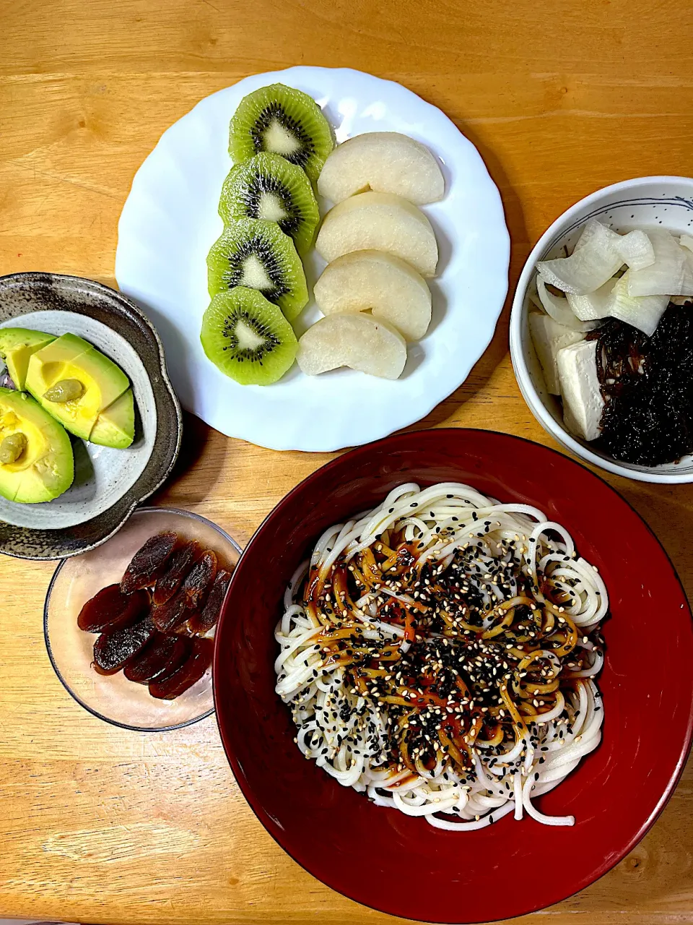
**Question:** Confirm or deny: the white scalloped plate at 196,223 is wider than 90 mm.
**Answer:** Yes

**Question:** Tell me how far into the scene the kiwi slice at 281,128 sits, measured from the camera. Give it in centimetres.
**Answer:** About 46.5 cm

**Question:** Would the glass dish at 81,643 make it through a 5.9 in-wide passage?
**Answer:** Yes

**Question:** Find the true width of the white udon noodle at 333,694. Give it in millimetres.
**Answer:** About 151 mm

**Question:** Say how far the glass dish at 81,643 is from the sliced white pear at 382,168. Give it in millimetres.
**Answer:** About 285 mm

